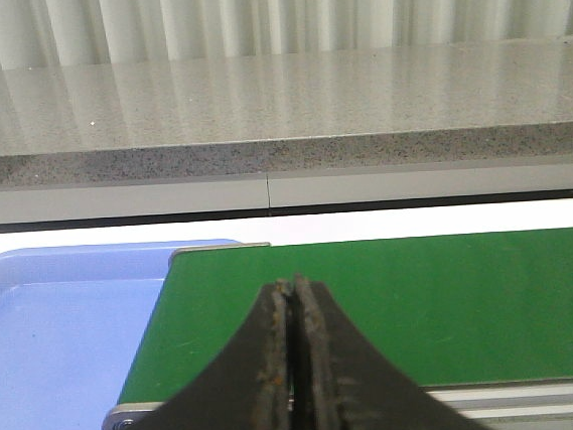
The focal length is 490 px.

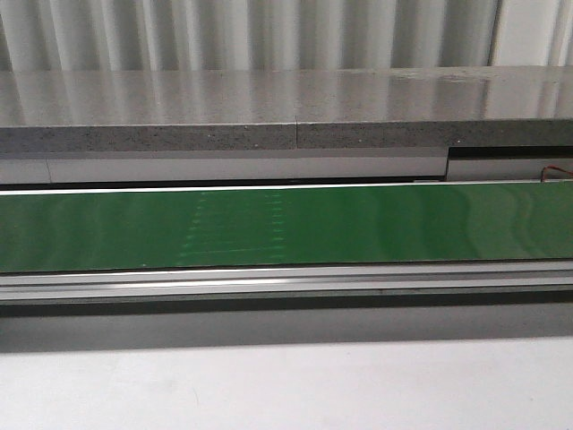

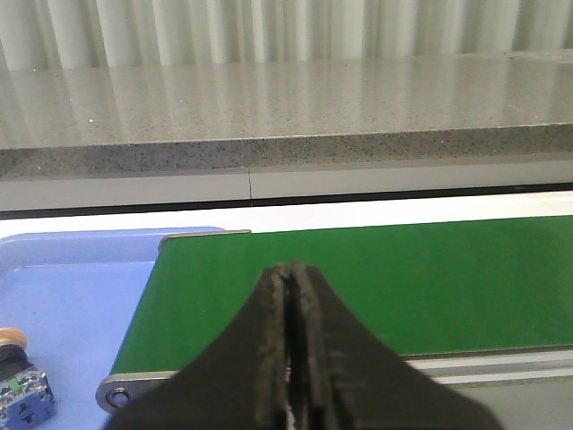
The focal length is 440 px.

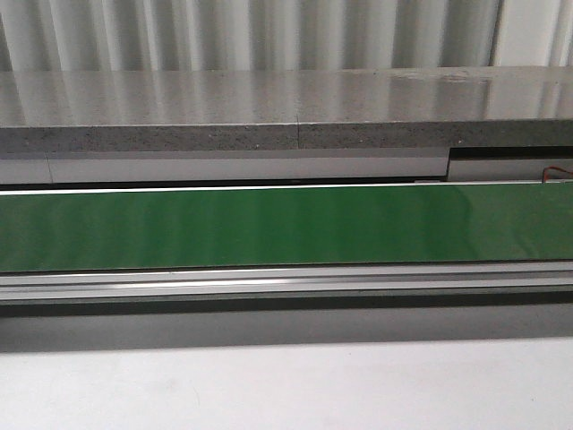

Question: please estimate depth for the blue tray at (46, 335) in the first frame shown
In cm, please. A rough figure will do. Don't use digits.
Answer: forty-one centimetres

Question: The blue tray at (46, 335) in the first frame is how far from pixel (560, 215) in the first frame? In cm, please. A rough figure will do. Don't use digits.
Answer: fifty centimetres

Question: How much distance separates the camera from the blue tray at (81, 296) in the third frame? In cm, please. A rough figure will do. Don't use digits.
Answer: forty-two centimetres

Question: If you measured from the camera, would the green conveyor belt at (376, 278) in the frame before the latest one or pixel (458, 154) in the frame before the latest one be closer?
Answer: the green conveyor belt at (376, 278) in the frame before the latest one

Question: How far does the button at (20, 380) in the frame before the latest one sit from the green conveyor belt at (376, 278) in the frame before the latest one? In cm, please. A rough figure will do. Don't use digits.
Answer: twenty-five centimetres

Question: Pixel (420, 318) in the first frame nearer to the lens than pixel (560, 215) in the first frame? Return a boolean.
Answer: true

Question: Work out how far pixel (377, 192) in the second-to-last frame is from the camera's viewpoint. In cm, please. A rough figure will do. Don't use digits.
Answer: fifty-nine centimetres

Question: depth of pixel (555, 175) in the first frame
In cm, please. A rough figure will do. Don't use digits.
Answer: fifty-seven centimetres

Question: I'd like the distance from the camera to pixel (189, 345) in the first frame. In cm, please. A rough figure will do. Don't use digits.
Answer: twenty-nine centimetres

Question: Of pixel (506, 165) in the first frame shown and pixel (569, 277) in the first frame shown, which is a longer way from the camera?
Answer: pixel (506, 165) in the first frame shown

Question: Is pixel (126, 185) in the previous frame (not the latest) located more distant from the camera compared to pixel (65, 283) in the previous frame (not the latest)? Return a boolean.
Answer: true

